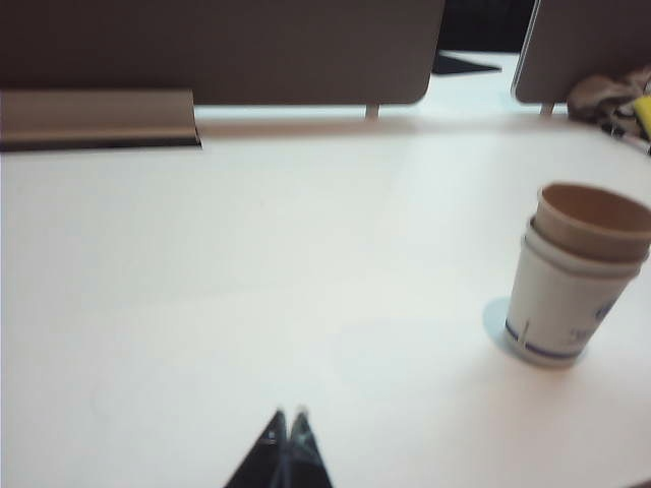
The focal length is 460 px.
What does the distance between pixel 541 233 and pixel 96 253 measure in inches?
13.97

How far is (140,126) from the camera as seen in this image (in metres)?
0.68

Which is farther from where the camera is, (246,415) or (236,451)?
(246,415)

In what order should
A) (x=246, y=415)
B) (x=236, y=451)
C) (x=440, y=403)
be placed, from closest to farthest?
(x=236, y=451), (x=246, y=415), (x=440, y=403)

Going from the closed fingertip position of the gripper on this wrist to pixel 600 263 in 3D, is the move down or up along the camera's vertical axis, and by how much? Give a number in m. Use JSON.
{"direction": "up", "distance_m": 0.027}

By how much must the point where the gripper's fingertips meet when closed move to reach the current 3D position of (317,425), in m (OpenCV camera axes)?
(0.000, 0.068, 0.177)

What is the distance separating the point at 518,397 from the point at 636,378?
0.10 m

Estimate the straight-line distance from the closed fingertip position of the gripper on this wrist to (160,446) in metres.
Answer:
0.19

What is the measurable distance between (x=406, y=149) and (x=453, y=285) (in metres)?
0.35

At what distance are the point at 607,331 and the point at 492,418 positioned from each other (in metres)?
0.15

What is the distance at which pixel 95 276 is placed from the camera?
37.6 centimetres

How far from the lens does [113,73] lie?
66.6 centimetres

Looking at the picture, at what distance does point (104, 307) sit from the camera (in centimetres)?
34.4

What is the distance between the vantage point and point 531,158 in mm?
721

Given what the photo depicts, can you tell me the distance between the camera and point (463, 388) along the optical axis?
30.6cm

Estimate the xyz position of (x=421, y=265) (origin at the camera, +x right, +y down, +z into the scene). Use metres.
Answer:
(0.081, 0.019, 0.430)

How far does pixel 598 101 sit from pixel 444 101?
0.29 m

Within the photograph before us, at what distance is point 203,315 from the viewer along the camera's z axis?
345 millimetres

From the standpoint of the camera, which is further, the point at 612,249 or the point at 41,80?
the point at 41,80

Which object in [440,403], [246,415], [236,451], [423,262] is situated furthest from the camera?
[423,262]

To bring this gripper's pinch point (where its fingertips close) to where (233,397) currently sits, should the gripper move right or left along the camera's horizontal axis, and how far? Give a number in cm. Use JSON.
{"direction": "left", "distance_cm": 5.3}

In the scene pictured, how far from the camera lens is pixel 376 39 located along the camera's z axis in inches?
30.10

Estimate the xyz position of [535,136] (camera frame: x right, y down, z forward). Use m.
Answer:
(0.357, -0.193, 0.823)

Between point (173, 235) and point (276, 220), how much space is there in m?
0.10

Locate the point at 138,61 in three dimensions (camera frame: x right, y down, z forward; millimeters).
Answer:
(-281, -264, 667)

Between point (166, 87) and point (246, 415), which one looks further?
point (166, 87)

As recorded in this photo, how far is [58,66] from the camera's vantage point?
0.64 m
